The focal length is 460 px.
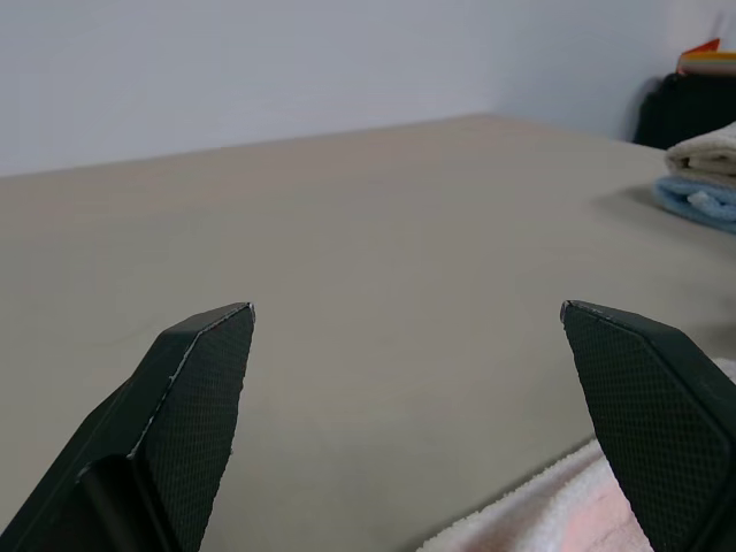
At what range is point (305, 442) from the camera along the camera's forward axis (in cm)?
18.4

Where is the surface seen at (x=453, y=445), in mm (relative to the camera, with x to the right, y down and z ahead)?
(35, 68, 184)

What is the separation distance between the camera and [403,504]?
0.531 ft

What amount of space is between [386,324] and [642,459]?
0.187 metres

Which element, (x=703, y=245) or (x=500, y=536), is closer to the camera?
(x=500, y=536)

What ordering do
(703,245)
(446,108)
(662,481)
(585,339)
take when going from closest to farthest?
1. (662,481)
2. (585,339)
3. (703,245)
4. (446,108)

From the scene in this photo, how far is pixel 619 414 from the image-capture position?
0.264 feet

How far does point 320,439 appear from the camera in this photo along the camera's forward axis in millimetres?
186

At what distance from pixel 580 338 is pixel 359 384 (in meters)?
0.135

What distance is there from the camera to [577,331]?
0.096m

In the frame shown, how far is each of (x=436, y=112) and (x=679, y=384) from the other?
0.783 meters

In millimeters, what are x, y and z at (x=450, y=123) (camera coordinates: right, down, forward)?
(141, -265, 772)

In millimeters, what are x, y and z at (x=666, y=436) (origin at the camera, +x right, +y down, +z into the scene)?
(45, 24, 68)

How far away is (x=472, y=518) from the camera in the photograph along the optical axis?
0.155m

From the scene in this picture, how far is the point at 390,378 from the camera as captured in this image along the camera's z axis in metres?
0.219

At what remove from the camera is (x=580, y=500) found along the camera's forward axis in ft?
0.509

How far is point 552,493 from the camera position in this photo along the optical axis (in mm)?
164

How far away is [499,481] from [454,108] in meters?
0.747

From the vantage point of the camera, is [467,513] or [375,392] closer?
[467,513]

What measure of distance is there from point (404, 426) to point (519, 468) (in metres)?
0.048

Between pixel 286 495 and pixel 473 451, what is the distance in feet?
0.246

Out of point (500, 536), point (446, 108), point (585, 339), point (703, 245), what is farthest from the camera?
point (446, 108)

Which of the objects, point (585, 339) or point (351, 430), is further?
point (351, 430)
